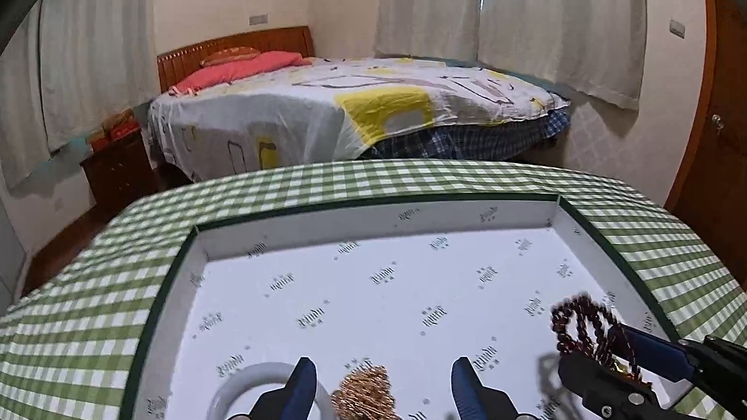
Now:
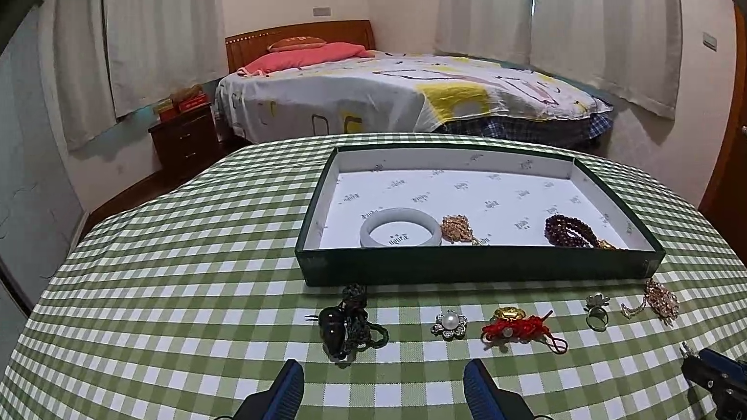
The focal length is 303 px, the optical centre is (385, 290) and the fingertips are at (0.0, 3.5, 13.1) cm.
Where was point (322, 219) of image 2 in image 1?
[161, 384]
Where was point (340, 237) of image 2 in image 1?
[187, 417]
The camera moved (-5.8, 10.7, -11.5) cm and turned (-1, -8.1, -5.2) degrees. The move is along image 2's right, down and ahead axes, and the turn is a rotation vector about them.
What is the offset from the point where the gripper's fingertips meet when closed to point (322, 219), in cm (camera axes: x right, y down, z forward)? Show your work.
Match in image 1: (161, 384)
Lens distortion: too large to triangulate
Depth by eye ~ 27.0 cm
Right of the camera ~ -5.8 cm
Down from the camera ~ -6.5 cm
From the fingertips = (right, down, depth) - fingertips = (-5.8, -6.5, 27.0) - (0.0, 3.5, 13.1) = (-5.8, -10.0, 13.9) cm
Between the fingers? no
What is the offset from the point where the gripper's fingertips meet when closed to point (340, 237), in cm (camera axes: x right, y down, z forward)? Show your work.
Match in image 1: (187, 417)
Lens distortion: too large to triangulate
Depth by eye ~ 26.3 cm
Right of the camera = (x - centre x) * depth / focal length = (340 - 385) * 26.3 / 303 = -3.9 cm
Down from the camera = (y - centre y) * depth / focal length = (237 - 290) * 26.3 / 303 = -4.6 cm
From the fingertips = (right, down, depth) - fingertips = (-3.9, -4.6, 26.3) - (0.0, 3.5, 13.1) = (-3.9, -8.1, 13.2) cm
Between the fingers? no
